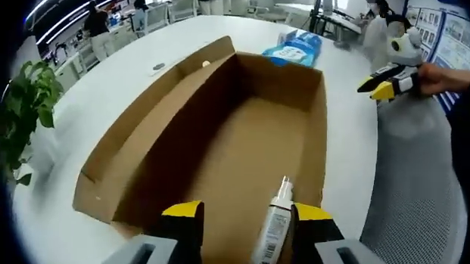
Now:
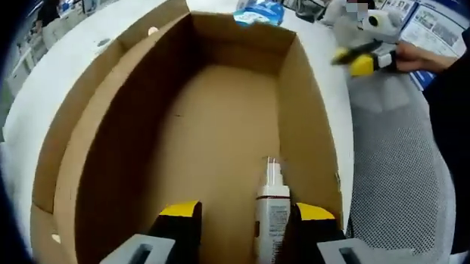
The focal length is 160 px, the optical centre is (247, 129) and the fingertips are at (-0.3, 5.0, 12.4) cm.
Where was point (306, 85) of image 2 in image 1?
[323, 118]
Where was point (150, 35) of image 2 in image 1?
[204, 67]
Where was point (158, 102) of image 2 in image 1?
[208, 126]
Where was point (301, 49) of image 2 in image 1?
[323, 87]
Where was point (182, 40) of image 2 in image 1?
[229, 74]
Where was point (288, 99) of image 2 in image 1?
[312, 130]
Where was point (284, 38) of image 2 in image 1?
[313, 77]
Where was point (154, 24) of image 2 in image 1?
[207, 59]
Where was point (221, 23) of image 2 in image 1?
[261, 63]
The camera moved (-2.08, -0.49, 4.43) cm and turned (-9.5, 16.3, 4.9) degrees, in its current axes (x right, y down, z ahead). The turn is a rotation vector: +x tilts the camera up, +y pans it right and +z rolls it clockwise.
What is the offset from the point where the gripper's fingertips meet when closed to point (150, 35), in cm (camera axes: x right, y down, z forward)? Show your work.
Same point in image 1: (204, 67)
Lens distortion: too large to triangulate
Depth: about 17.0 cm
Right of the camera: about -14.1 cm
Down from the camera: about -13.8 cm
From the fingertips = (right, down, depth) - fingertips = (-14.1, -13.8, 17.0) - (-0.3, 5.0, 12.4) = (-13.8, -18.8, 4.6) cm
Between the fingers? no
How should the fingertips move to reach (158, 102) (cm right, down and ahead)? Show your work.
Same point in image 1: (208, 126)
Lens distortion: too large to triangulate
Depth: about 15.7 cm
Right of the camera: about -10.0 cm
Down from the camera: about -3.0 cm
From the fingertips = (right, down, depth) - fingertips = (-10.0, -3.0, 15.7) - (-0.3, 5.0, 12.4) = (-9.7, -8.0, 3.3) cm
Between the fingers? no
